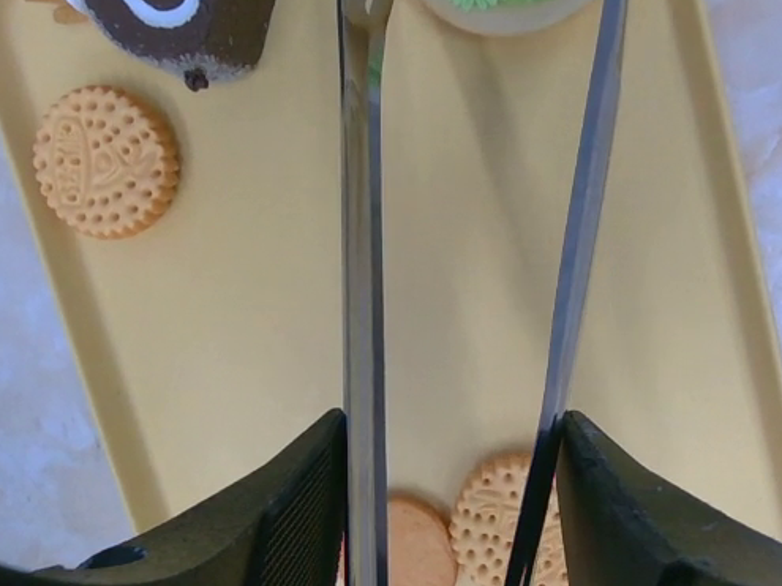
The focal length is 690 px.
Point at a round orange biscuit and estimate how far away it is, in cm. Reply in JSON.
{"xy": [105, 146], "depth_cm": 21.8}
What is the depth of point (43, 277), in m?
0.244
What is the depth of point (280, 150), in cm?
22.1
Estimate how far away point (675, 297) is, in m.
0.209
